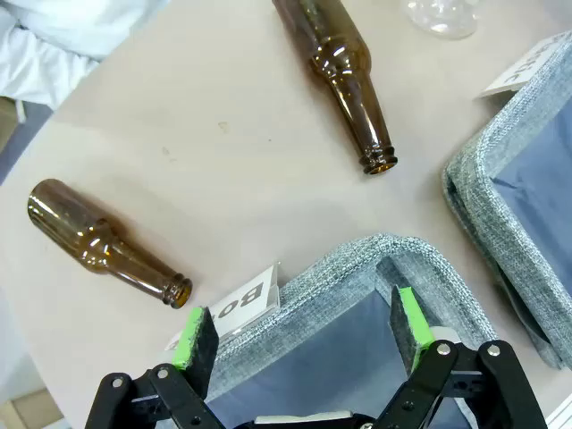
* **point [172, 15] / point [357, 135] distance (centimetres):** 26.4
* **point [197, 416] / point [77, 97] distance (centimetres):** 38.4
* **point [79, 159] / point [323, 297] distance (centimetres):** 29.7
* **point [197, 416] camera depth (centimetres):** 7.3
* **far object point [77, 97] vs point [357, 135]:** point [77, 97]
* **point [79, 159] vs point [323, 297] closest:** point [323, 297]
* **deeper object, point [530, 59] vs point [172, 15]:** point [172, 15]
